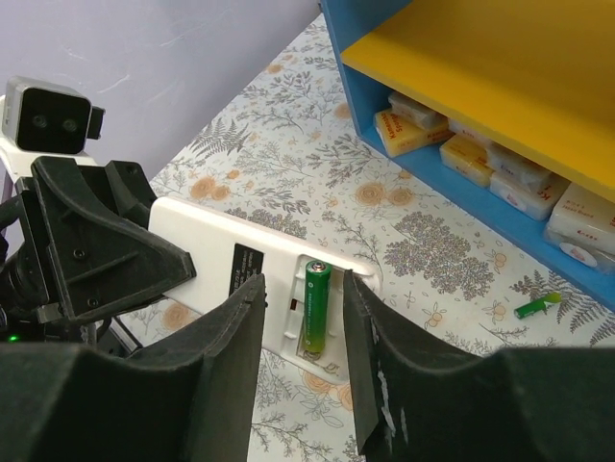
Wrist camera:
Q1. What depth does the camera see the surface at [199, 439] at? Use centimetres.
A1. 6.5 centimetres

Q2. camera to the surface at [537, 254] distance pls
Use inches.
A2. 15.2 inches

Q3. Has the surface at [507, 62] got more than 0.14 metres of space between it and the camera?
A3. yes

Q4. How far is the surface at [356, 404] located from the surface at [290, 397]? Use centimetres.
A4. 31.0 centimetres

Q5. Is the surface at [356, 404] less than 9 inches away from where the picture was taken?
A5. yes

